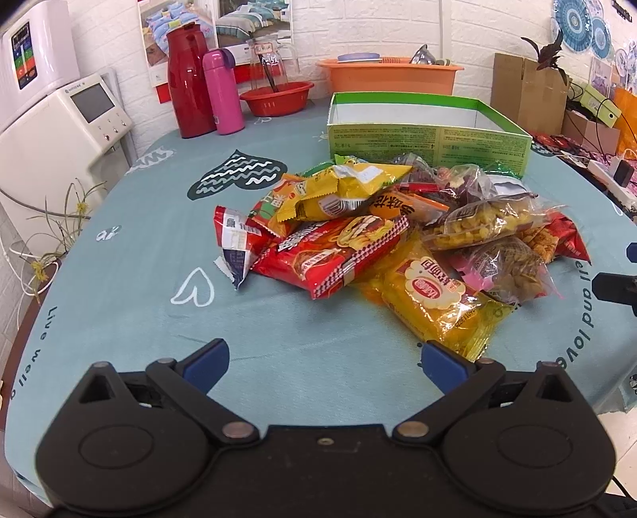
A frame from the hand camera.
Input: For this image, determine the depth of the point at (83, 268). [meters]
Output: 0.281 meters
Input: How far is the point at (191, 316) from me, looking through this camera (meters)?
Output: 0.216 meters
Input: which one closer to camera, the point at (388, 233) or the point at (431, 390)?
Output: The point at (431, 390)
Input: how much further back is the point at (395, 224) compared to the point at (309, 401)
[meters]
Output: 0.042 meters
